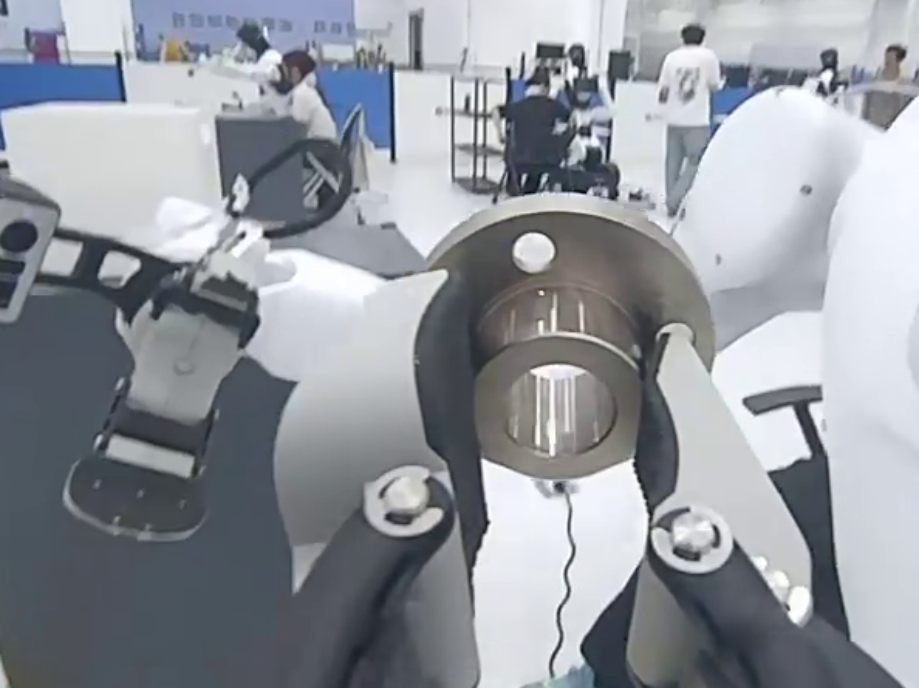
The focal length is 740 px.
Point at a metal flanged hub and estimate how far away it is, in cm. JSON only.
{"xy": [570, 285], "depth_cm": 12.6}
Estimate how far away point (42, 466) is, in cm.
107.6
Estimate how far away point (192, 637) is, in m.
1.304
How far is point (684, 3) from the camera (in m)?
7.642
